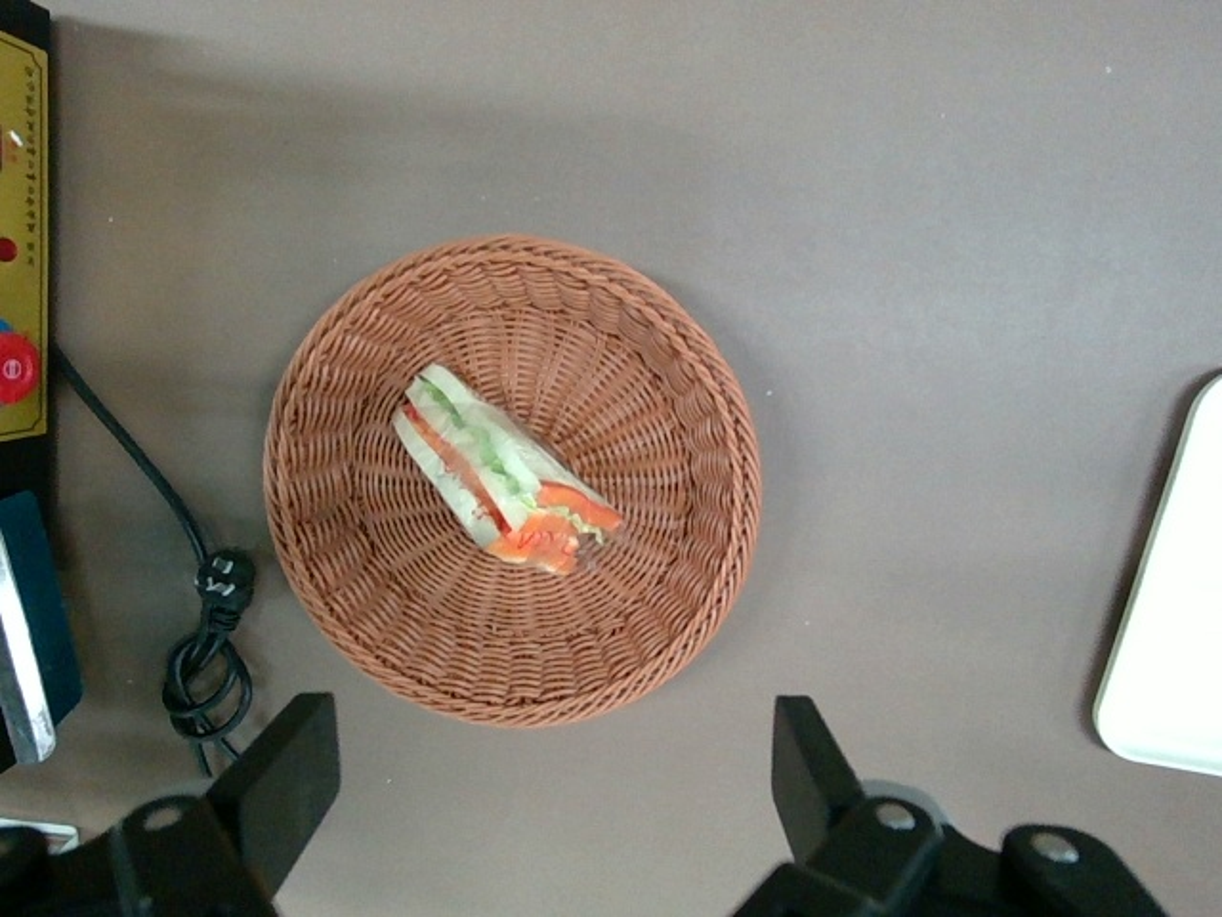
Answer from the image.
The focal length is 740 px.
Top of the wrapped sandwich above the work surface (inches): 4.4
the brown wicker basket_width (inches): 11.5
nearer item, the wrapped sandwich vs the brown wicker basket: wrapped sandwich
